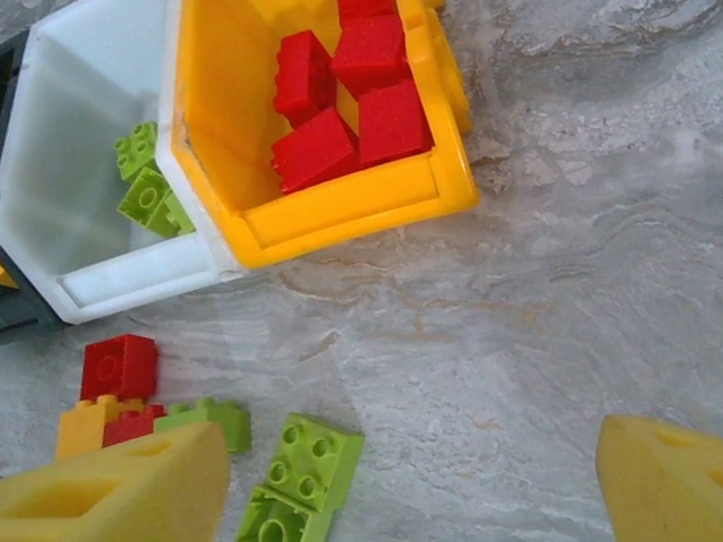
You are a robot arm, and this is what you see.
How far is it from the fingertips to the orange-yellow bin at column 352, row 203, in cm? No need to be exact.
=> 15 centimeters
Find the left/right offset of the white bin at column 75, row 170 relative to the tips of the gripper. Answer in cm. No need to be exact.
=> Left 20 centimeters
What is the remaining forward travel for the fingers to reach the white bin at column 75, row 170, in cm? No need to be exact.
=> 23 centimeters
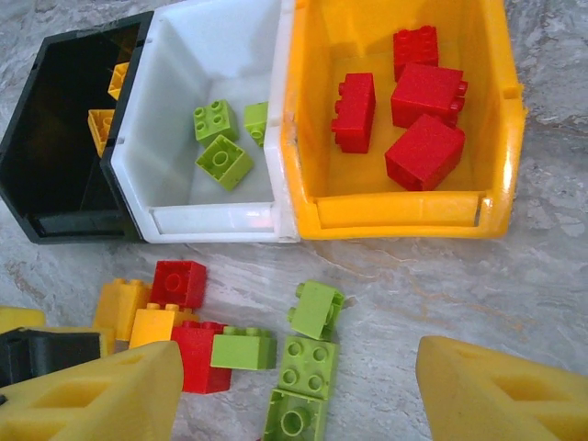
How far is it from the fingertips to the black bin at column 46, row 148, in cm? No need to be exact.
=> 32 centimeters
Find the left/right offset of the white bin at column 185, row 64 relative to the tips of the gripper. Answer in cm. No need to be exact.
=> Left 9 centimeters
What is the remaining forward travel for the fingers to reach the orange-yellow bin at column 395, row 209, in cm? No need to be exact.
=> 12 centimeters
